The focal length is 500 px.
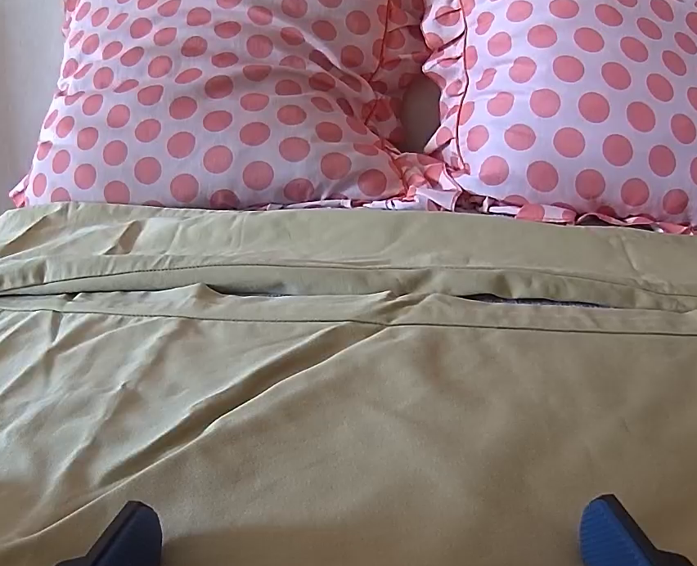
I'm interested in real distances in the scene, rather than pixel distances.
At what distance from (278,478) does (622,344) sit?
0.511 ft

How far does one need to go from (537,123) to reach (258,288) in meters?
0.302

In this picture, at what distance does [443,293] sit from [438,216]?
0.143 meters

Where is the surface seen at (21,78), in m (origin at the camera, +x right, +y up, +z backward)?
(-0.520, 0.350, -0.638)

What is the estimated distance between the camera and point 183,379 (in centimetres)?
18.0

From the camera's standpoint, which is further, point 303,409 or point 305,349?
point 305,349

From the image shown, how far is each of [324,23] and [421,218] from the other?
0.952 ft

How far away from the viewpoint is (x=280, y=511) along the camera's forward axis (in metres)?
0.115

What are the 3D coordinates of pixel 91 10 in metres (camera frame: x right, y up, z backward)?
(-0.328, 0.364, -0.520)

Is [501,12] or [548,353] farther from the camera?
[501,12]

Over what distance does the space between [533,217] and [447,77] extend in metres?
0.204

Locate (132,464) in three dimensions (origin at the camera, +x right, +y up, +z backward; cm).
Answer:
(-6.4, -5.1, -13.1)

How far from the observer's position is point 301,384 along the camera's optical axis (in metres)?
0.171

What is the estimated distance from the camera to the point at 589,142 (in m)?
0.398

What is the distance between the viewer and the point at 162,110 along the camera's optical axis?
0.471 metres

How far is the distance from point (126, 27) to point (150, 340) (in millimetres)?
475

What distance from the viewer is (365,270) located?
0.850 feet

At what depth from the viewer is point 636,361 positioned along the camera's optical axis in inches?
7.10

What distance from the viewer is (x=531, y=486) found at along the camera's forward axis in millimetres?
120

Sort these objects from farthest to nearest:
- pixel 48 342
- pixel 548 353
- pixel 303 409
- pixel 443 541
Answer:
pixel 48 342 > pixel 548 353 > pixel 303 409 > pixel 443 541

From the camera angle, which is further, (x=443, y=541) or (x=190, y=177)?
(x=190, y=177)

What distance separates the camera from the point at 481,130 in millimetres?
450

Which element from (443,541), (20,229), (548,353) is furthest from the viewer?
(20,229)
